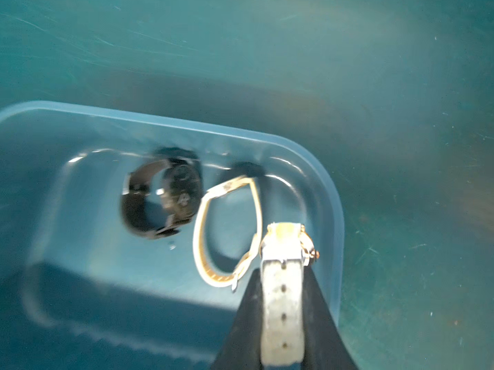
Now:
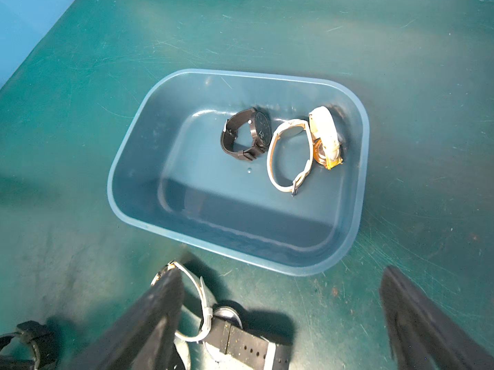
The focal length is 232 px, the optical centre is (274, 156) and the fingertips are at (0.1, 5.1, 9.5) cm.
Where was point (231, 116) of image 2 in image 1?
[137, 166]
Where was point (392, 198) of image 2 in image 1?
[363, 277]
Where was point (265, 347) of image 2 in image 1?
out of view
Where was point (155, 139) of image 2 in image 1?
[2, 215]
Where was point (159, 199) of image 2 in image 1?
[27, 307]
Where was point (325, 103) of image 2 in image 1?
[279, 158]
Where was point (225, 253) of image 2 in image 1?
out of view
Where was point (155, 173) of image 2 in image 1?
[15, 264]
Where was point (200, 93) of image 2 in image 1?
[79, 129]
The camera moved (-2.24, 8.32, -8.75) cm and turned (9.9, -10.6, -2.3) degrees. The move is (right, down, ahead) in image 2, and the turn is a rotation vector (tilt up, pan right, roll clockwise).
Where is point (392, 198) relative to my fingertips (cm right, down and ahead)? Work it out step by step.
Same point in image 1: (363, 277)
Lens distortion: small
With the camera's turn undone = (363, 277) rotated by (-9.9, 10.6, 2.3) degrees = (425, 356)
Disparity in y = 356 - 198 = 158 px
Pixels from centre = 356 - 156 = 200 px
Depth = (focal length × move down - pixels from centre × move ahead) / disparity = (232 × 8.32 - 200 × (-8.75)) / 158 = (1930.24 - (-1750)) / 158 = 3680.24 / 158 = 23.3 cm
Right of the camera ≈ 11.8 cm
Down from the camera ≈ 4.0 cm
Offset = (right, down, depth) - fingertips = (11.8, 4.0, 23.3) - (0.1, 5.1, 9.5) = (11.7, -1.1, 13.8) cm
Would the fingertips close on that exact spot? no
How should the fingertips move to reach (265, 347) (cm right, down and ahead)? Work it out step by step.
Same point in image 1: out of view, so can't triangulate
Estimated depth ≈ 19.3 cm
Right of the camera ≈ -0.7 cm
Down from the camera ≈ 14.8 cm
Offset = (right, down, depth) - fingertips = (-0.7, 14.8, 19.3) - (0.1, 5.1, 9.5) = (-0.8, 9.7, 9.8) cm
Would the fingertips close on that exact spot? no
